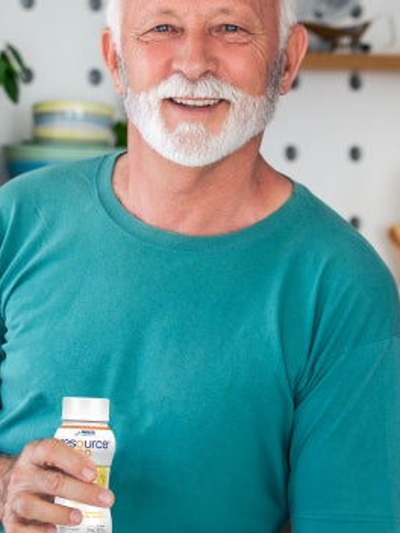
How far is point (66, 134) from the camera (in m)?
2.82
